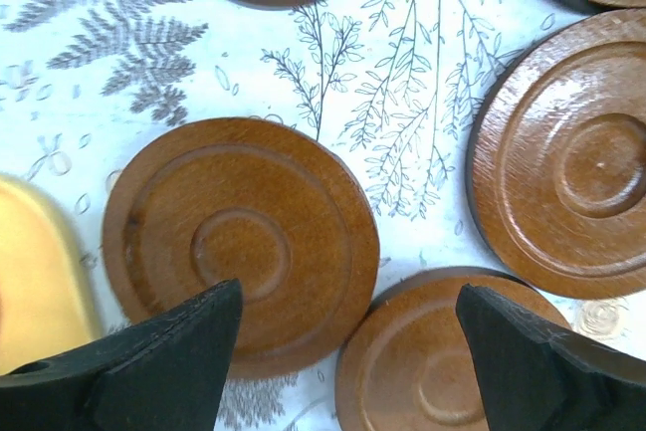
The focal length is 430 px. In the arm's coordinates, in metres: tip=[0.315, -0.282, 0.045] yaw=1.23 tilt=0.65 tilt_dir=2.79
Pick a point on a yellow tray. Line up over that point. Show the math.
Yellow tray: pixel (7, 221)
Where the gripper would land: (353, 276)
Error right in the image ≈ -0.140 m
Error up in the image ≈ 0.021 m
Image right, in the arm's axes = (cos(yaw), sin(yaw)) = (cos(1.23), sin(1.23)) = (0.334, 0.942)
Image up, in the arm's axes = (-sin(yaw), cos(yaw)) = (-0.942, 0.334)
Move = error right × image right + error up × image up = -0.140 × (0.334, 0.942) + 0.021 × (-0.942, 0.334) = (-0.067, -0.125) m
New position = tip + move = (0.315, -0.282) + (-0.067, -0.125) = (0.248, -0.407) m
Length of the move = √((-0.067)² + (-0.125)²) = 0.142 m
Lined up to begin with (within 0.02 m)? 0.142 ≥ 0.02, so no
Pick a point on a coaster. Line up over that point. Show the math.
Coaster: pixel (238, 203)
Where the gripper would land: (353, 276)
Error right in the image ≈ -0.045 m
Error up in the image ≈ 0.030 m
Image right, in the arm's axes = (cos(yaw), sin(yaw)) = (cos(1.23), sin(1.23)) = (0.334, 0.942)
Image up, in the arm's axes = (-sin(yaw), cos(yaw)) = (-0.942, 0.334)
Move = error right × image right + error up × image up = -0.045 × (0.334, 0.942) + 0.030 × (-0.942, 0.334) = (-0.043, -0.032) m
New position = tip + move = (0.315, -0.282) + (-0.043, -0.032) = (0.272, -0.314) m
Length of the move = √((-0.043)² + (-0.032)²) = 0.054 m
Lined up to begin with (within 0.02 m)? 0.054 ≥ 0.02, so no
